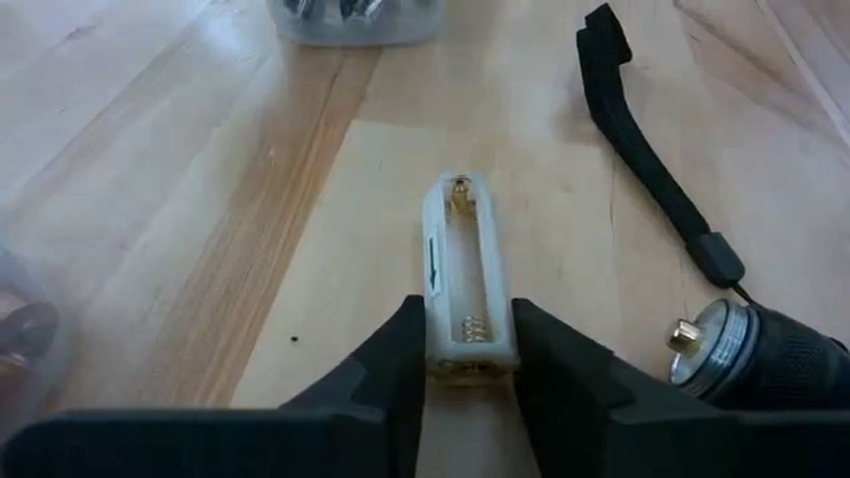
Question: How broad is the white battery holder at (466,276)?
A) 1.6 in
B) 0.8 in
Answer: B) 0.8 in

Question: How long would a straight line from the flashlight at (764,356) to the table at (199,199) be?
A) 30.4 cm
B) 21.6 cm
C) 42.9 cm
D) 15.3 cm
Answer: D) 15.3 cm

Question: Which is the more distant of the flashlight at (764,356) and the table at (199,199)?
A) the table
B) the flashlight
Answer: A) the table

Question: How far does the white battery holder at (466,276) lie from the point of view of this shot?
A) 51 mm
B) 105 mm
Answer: B) 105 mm

